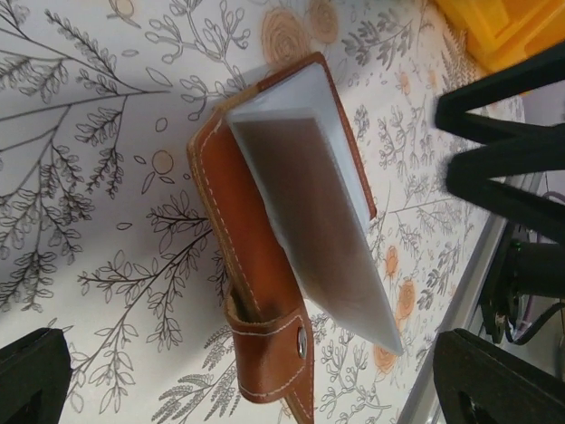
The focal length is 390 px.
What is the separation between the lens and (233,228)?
0.105 metres

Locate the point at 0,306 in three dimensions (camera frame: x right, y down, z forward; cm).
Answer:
(-7.8, 2.6, 10.1)

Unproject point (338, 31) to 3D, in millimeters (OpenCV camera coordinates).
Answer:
(32, -106, 232)

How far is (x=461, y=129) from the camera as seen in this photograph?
0.607ft

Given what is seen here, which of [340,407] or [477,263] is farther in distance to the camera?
[477,263]

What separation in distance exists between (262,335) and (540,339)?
72.4 cm

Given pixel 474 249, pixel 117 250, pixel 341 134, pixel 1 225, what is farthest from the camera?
pixel 474 249

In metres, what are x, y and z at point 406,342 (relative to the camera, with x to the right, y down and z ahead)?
(0.093, 0.098, 0.304)

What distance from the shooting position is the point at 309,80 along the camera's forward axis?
0.632 feet

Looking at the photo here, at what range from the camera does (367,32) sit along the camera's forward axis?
0.258 m

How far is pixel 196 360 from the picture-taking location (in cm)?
15.3

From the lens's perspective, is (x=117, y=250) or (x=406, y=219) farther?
(x=406, y=219)

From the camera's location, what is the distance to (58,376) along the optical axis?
8.7 centimetres

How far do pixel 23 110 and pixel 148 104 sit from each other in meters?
0.042

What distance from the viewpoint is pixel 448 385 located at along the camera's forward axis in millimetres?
92

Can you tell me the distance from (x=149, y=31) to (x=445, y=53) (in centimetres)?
31.1

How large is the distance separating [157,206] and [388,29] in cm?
22.5

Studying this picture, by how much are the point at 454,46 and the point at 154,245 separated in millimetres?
365

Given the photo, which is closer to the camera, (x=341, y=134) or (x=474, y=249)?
(x=341, y=134)

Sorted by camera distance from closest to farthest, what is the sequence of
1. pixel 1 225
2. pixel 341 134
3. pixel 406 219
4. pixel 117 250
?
pixel 1 225, pixel 117 250, pixel 341 134, pixel 406 219

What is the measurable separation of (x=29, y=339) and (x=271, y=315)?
61 mm

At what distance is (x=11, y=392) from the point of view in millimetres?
69

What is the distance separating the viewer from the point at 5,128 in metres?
0.102
